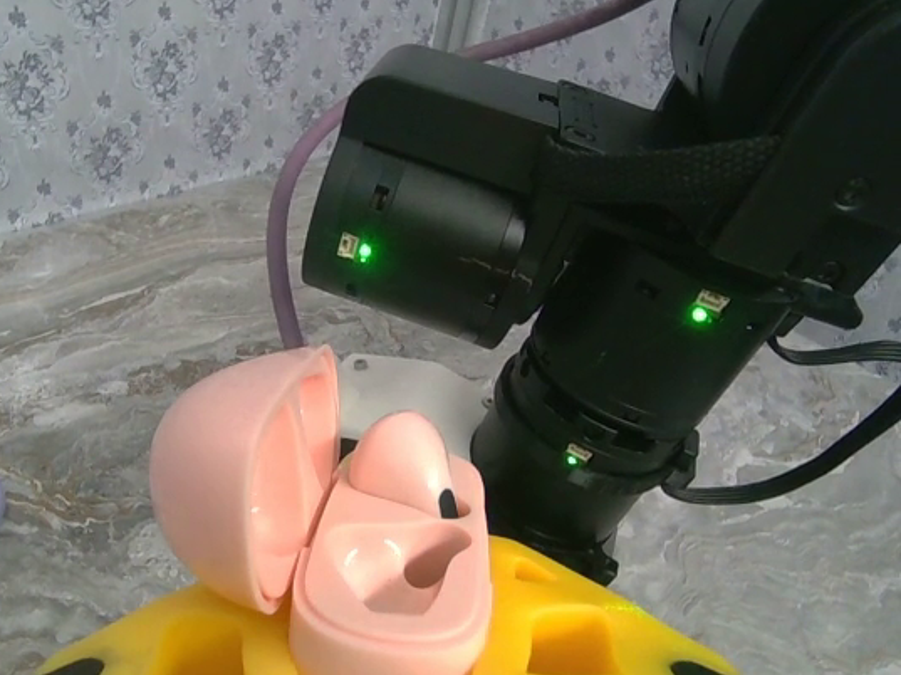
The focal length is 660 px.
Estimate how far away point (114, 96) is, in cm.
53.9
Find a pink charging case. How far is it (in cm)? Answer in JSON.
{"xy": [385, 578], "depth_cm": 7.4}
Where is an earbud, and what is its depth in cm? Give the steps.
Location: (400, 464)
Edges: (359, 443), (449, 472)
Span in the image = √((449 - 359)² + (472 - 443)²) = 95 px
True span ≈ 1.2 cm
Distance = focal length × true span / span in the image = 660 × 1.2 / 95 = 8.3 cm
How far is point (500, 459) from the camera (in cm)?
21.4
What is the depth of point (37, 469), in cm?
33.8
